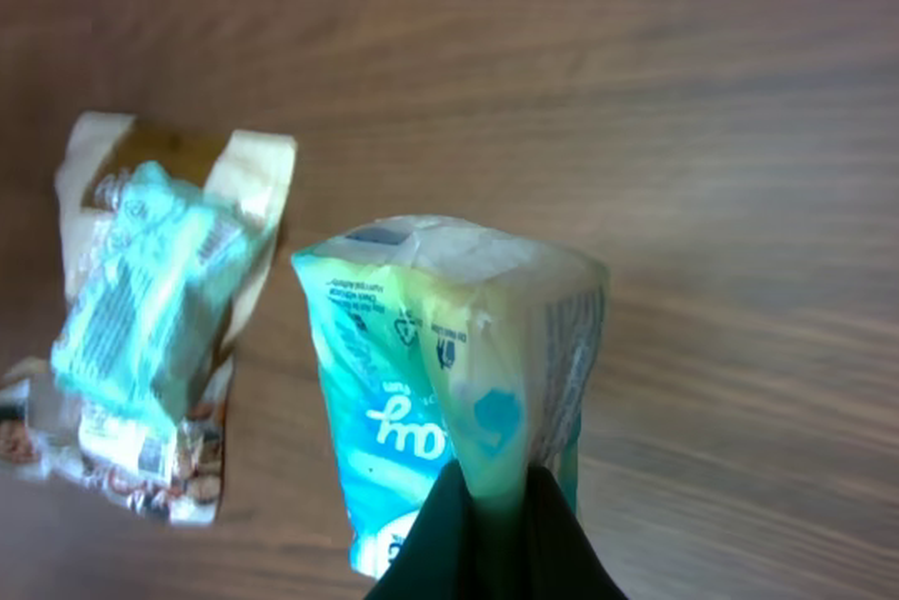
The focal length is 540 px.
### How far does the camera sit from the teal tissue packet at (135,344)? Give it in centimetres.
27.1 cm.

